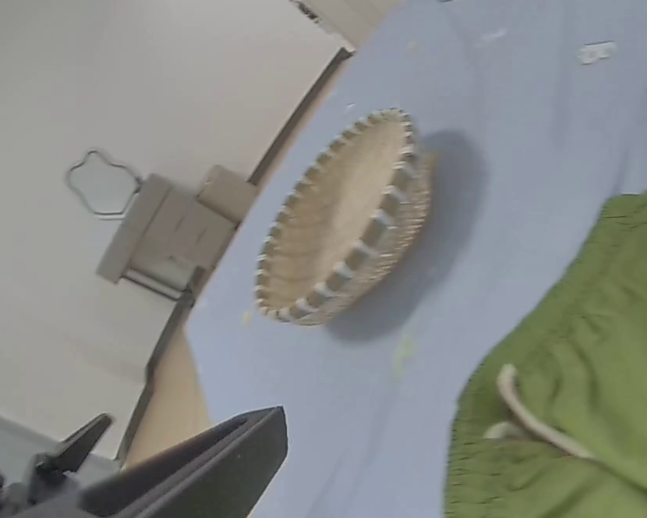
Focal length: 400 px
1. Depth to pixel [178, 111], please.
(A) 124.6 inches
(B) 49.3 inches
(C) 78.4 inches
A
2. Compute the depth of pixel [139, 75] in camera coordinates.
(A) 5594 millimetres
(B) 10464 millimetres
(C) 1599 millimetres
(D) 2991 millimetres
D
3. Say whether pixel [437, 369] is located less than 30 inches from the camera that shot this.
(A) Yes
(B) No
A
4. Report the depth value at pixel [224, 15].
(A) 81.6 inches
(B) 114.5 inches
B
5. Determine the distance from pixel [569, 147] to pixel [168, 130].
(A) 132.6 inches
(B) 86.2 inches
A
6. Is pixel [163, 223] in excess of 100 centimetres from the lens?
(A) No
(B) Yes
B
